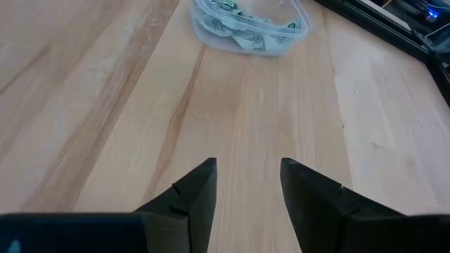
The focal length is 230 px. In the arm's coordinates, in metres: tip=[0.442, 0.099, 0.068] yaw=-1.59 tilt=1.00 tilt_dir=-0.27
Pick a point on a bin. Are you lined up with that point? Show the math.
Bin: pixel (245, 25)
Going straight down, the gripper lands at: (204, 206)
Offset right in the image: about 0.022 m
Offset up in the image: about 0.184 m
Image right, in the arm's axes = (cos(yaw), sin(yaw)) = (cos(-1.59), sin(-1.59)) = (-0.019, -1.000)
Image up, in the arm's axes = (-sin(yaw), cos(yaw)) = (1.000, -0.019)
Move = offset right * image right + offset up * image up = 0.022 * (-0.019, -1.000) + 0.184 * (1.000, -0.019) = (0.184, -0.025) m
Goal = tip + move = (0.442, 0.099) + (0.184, -0.025) = (0.626, 0.074) m
Length of the move = sqrt(0.184^2 + (-0.025)^2) = 0.186 m
Lined up (within 0.02 m)? 0.186 >= 0.02, so no
